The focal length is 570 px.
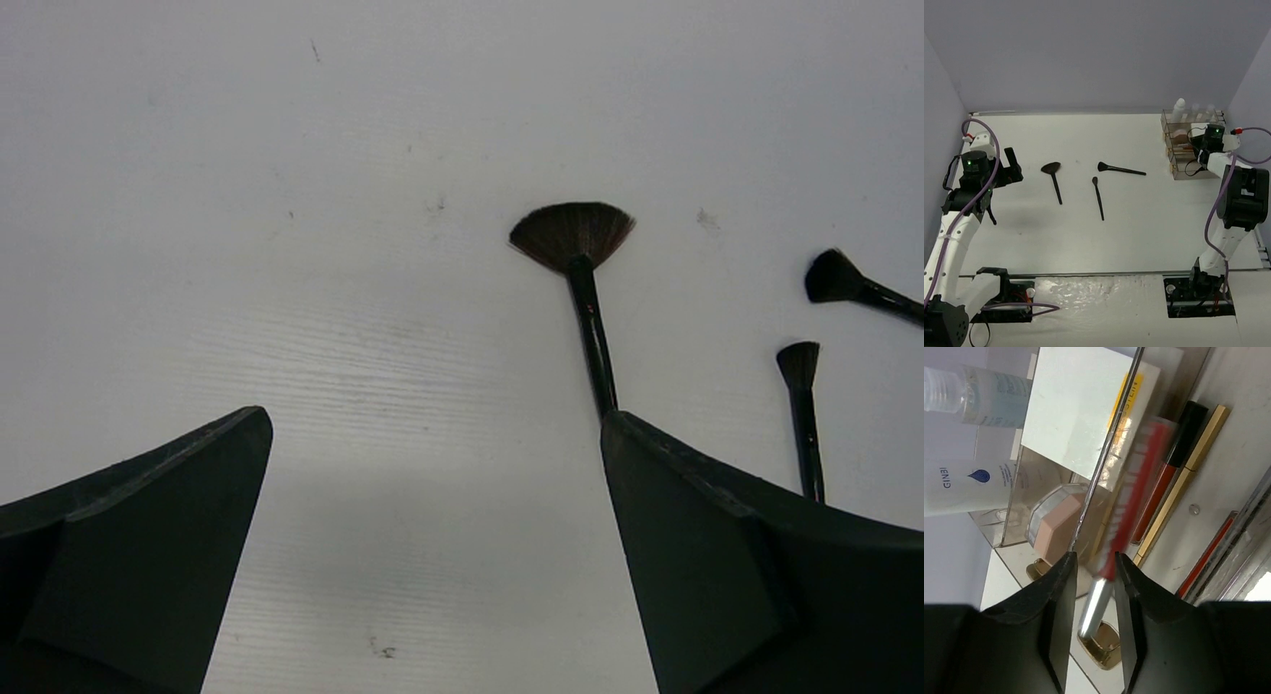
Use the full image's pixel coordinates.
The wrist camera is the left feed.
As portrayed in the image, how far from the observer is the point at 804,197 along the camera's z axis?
1.374ft

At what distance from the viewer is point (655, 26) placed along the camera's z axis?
0.418 metres

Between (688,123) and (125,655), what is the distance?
44.8 centimetres

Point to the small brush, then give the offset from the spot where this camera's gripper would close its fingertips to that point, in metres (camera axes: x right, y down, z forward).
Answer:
(801,404), offset (0.244, 0.016, 0.236)

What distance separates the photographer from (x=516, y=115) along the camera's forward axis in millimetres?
386

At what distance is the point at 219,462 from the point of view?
12.0 cm

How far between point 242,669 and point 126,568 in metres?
0.270

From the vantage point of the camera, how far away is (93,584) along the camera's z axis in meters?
0.079

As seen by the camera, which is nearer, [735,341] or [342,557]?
[342,557]

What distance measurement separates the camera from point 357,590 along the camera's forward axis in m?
0.324

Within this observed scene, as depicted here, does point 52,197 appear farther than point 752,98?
No

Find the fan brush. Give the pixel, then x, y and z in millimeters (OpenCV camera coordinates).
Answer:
(576, 253), at (79, -67, 369)

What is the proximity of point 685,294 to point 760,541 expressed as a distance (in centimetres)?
34.5

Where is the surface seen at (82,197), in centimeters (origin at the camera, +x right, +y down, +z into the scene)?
(-22.0, -9.3, 32.9)

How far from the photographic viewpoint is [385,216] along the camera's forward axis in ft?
1.179

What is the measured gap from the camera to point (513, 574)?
0.341 m

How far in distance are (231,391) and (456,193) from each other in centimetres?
18.9

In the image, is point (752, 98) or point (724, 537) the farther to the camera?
point (752, 98)

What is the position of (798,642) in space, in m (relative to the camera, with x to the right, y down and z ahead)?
(0.040, 0.034, 0.065)
